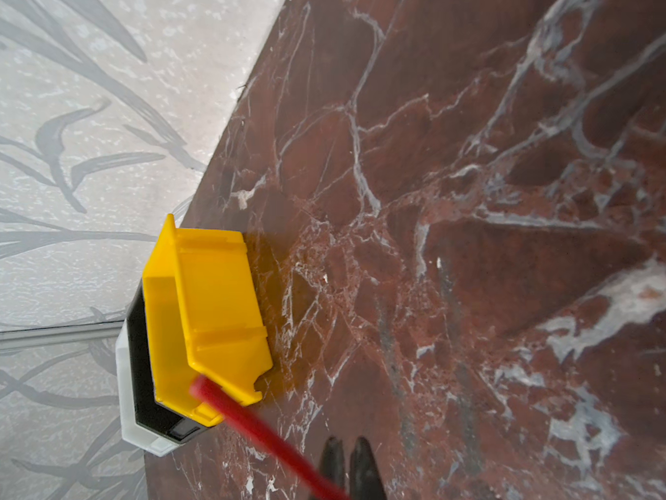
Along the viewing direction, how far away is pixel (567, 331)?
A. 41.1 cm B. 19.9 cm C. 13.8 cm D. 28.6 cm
C.

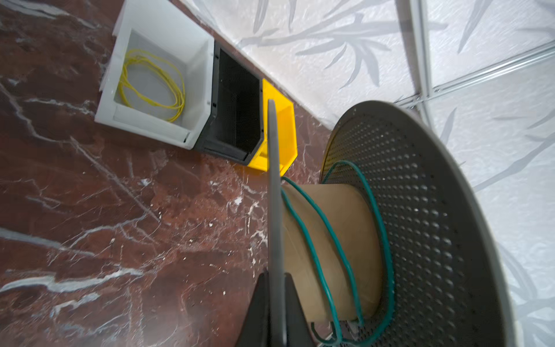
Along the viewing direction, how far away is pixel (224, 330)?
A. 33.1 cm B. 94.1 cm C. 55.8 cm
A.

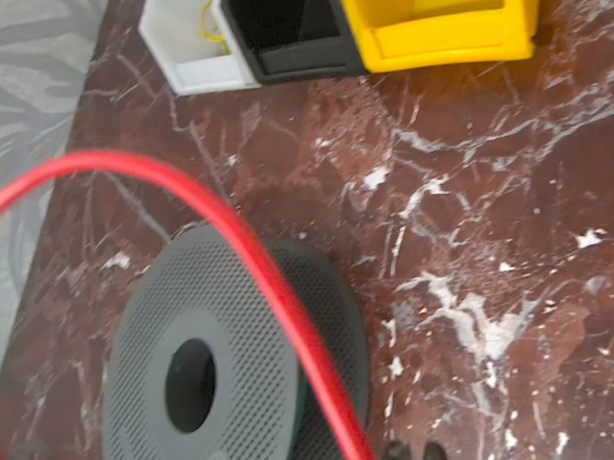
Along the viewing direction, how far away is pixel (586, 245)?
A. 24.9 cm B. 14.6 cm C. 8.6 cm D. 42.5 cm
A.

